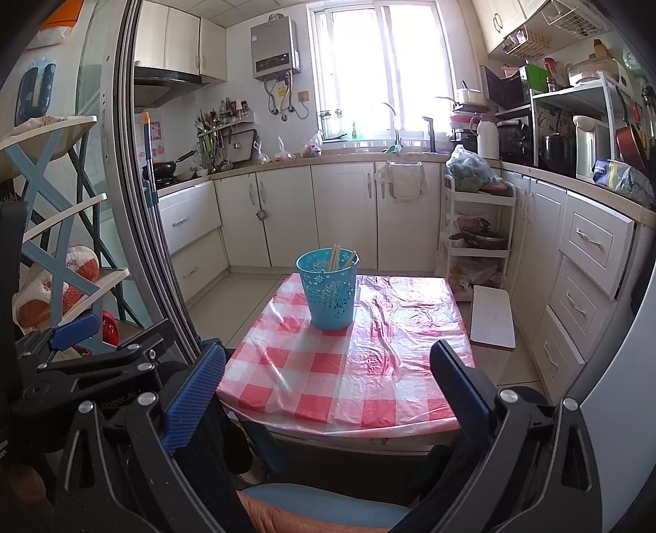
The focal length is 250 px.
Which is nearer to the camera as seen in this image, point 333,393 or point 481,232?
point 333,393

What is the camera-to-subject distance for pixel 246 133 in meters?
1.778

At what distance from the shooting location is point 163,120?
4.864 ft

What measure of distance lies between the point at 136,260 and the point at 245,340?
34.1cm

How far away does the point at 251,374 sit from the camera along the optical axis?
0.459 metres

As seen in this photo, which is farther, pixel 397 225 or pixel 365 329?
pixel 397 225

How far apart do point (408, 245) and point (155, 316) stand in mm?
1329

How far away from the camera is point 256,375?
0.456m

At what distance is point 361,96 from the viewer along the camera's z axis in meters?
1.585

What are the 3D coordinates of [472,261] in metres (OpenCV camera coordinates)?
(0.795, -0.072, 1.227)

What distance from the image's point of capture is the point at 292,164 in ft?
4.549

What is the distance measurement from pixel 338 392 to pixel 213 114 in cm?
230.9

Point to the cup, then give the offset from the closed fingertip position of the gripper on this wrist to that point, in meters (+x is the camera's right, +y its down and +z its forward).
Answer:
[328,293], offset (0.001, 0.002, 0.390)

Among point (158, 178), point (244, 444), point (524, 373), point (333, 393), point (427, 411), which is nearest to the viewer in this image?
point (427, 411)

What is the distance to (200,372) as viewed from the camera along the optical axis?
0.280 ft

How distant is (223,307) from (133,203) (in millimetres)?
1112

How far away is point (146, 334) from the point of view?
0.119m

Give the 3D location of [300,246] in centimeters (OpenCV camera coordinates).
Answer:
(-17.7, -18.5, 163.7)
